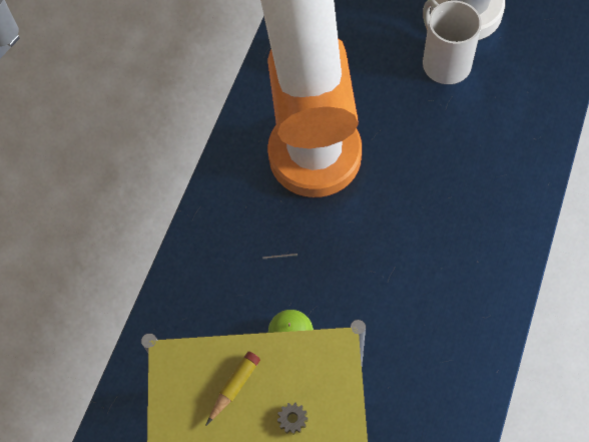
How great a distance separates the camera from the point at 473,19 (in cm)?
136.2

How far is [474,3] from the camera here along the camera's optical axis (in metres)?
1.399

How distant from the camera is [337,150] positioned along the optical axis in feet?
4.304

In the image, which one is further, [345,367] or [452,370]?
[452,370]

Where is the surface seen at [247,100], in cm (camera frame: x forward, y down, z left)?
(142.4, -18.7, 7.2)

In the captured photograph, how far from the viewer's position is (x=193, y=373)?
1000 mm

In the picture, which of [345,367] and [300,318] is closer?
[345,367]

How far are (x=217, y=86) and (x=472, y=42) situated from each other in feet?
3.706

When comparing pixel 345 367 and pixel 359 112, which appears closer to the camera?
pixel 345 367

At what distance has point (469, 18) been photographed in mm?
1370

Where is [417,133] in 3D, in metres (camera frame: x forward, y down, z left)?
(1.387, -0.133, -0.187)

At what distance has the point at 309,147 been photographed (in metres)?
1.232

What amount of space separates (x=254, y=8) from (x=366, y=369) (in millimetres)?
1458

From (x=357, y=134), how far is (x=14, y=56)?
1391 millimetres

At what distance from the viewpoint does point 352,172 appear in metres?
1.332

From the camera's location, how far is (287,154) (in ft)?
4.402

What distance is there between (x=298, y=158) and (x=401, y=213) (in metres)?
0.172
